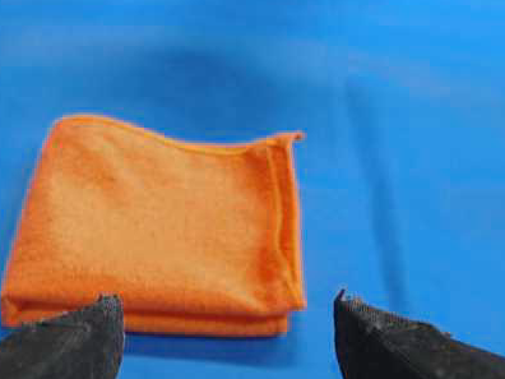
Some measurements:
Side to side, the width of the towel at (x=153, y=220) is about 14.7 centimeters.
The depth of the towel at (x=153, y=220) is 44.4 centimeters.
